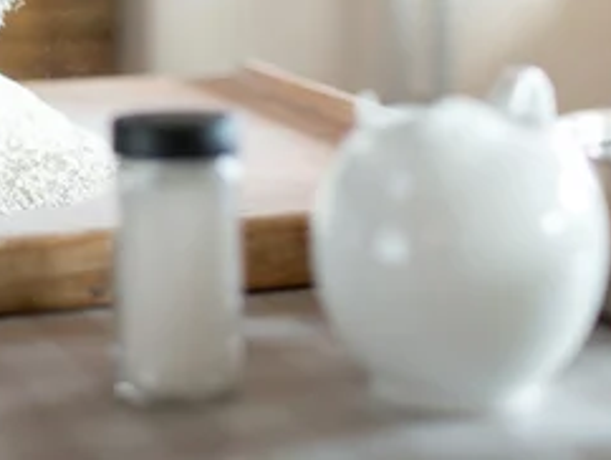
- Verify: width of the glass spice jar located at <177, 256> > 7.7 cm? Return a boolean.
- False
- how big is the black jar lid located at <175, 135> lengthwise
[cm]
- 5 cm.
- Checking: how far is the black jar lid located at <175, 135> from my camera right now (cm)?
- 90 cm.
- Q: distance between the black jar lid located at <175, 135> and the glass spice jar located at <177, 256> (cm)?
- 5 cm.
